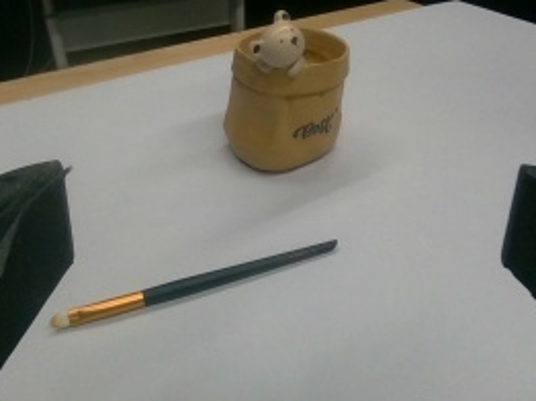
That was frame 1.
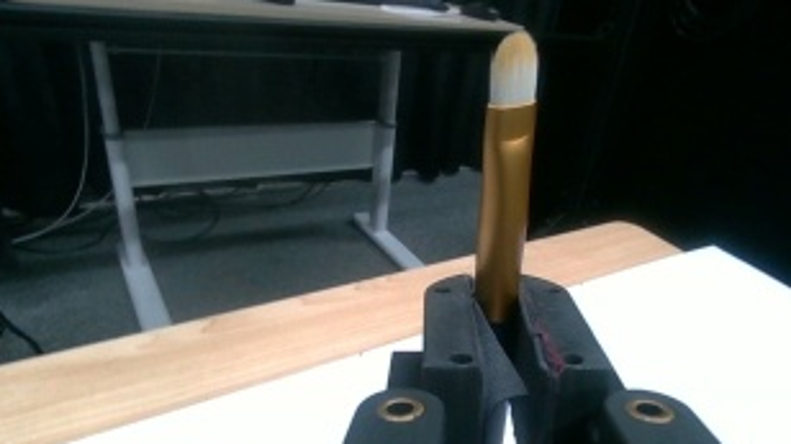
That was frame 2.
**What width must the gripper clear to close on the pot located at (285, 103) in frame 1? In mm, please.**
72

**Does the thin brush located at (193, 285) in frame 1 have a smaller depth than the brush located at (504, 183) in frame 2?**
no

